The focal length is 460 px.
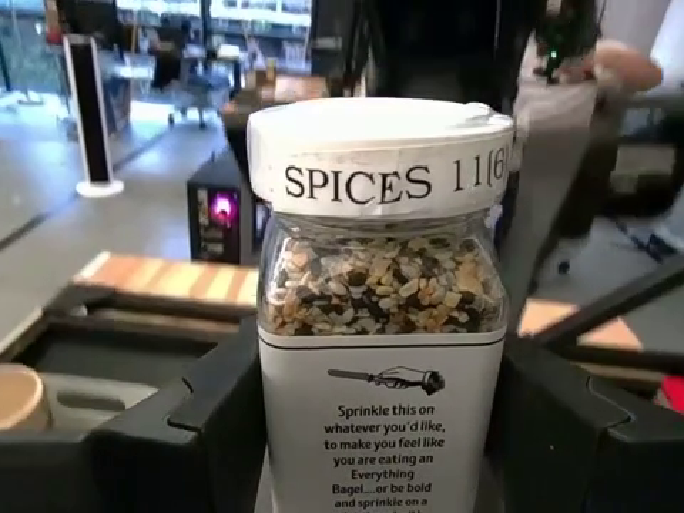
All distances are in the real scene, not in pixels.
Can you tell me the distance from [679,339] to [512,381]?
2420 millimetres

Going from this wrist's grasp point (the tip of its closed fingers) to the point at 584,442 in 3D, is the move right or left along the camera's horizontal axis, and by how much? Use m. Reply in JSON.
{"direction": "right", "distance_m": 0.027}

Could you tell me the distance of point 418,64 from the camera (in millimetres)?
169

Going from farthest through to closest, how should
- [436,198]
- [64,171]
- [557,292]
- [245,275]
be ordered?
[64,171], [557,292], [245,275], [436,198]

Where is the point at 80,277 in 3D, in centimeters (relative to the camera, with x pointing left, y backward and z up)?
(35.2, -60.4, -2.8)

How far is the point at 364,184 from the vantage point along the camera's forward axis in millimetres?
66

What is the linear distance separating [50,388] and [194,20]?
390.6cm

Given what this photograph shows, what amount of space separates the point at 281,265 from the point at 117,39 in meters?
4.27

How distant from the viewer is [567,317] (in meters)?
0.47

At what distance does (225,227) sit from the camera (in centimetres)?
209.3

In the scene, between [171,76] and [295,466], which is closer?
[295,466]

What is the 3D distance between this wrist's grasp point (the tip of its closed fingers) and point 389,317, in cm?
3.8

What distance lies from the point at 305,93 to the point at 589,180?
205.6 cm

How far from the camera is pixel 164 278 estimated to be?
623mm

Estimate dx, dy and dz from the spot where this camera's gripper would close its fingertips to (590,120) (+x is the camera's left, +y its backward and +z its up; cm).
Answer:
(-8.0, -5.3, 6.7)

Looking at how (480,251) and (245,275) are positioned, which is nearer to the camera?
(480,251)

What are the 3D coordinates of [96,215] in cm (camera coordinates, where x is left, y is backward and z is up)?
(152.3, -278.6, 25.1)

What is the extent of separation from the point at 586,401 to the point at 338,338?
0.04 meters

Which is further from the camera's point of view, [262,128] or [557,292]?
[557,292]

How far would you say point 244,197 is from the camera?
6.630ft

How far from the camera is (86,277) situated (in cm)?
60.5

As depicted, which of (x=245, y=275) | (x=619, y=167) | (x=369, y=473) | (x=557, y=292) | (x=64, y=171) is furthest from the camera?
(x=64, y=171)

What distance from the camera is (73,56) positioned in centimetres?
290.2

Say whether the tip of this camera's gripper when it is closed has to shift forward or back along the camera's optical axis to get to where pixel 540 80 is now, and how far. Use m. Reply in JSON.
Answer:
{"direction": "forward", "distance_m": 0.062}

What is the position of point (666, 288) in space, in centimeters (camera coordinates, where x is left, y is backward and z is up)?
(-30.1, -43.7, -3.0)

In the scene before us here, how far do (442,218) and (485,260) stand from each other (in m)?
0.01

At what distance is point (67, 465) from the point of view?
0.111 feet
